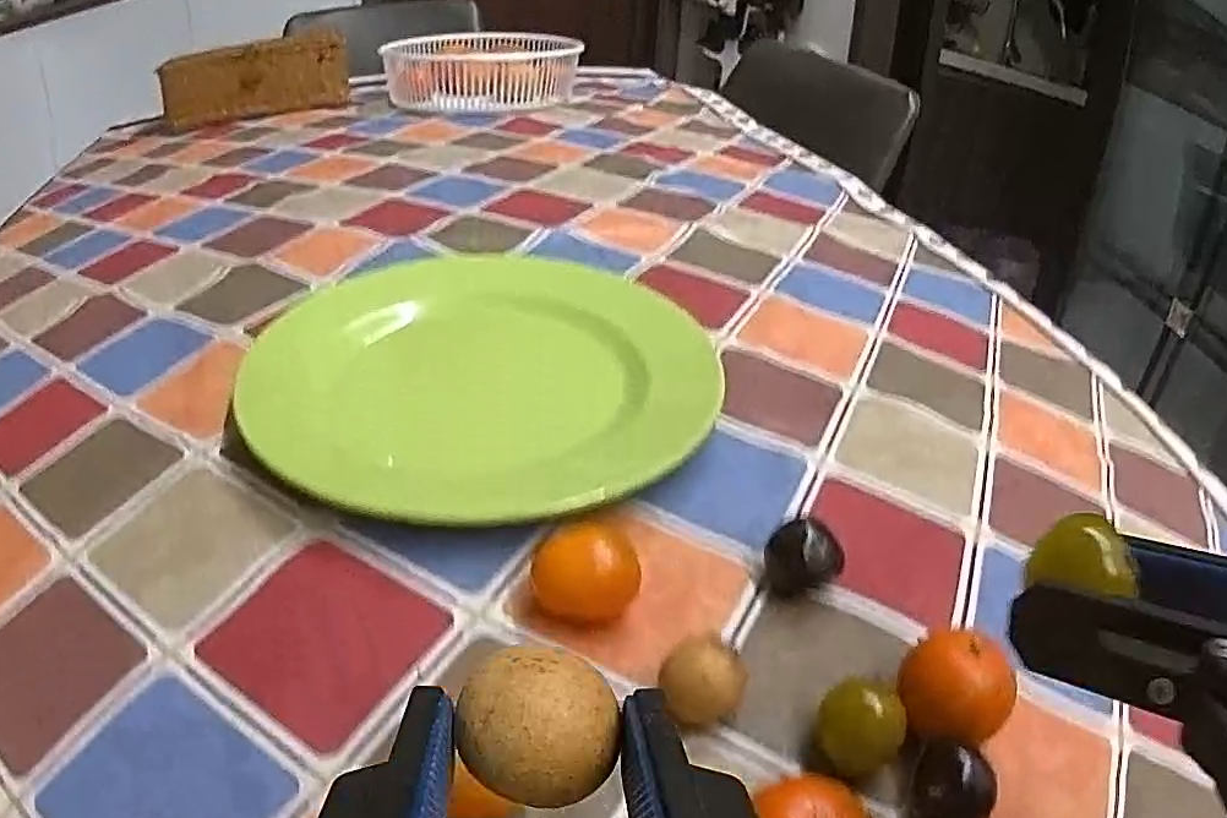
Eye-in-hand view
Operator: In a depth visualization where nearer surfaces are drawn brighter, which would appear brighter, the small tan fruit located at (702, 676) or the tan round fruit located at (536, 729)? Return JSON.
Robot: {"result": "the tan round fruit"}
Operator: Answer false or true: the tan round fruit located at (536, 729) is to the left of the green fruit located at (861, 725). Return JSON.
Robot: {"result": "true"}
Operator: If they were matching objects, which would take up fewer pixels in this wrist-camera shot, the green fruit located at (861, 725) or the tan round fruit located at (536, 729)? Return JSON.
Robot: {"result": "the green fruit"}
